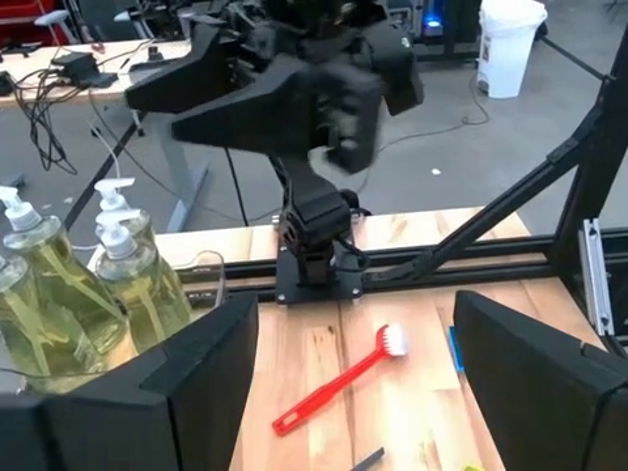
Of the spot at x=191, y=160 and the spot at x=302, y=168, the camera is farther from the spot at x=191, y=160.
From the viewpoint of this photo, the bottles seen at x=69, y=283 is 0.520 metres away.
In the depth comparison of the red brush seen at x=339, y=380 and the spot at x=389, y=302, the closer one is the red brush seen at x=339, y=380.
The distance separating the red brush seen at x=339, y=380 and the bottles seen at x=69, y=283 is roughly 0.349 metres.
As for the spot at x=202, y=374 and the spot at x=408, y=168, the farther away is the spot at x=408, y=168.
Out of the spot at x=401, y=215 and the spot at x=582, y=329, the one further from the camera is the spot at x=401, y=215.
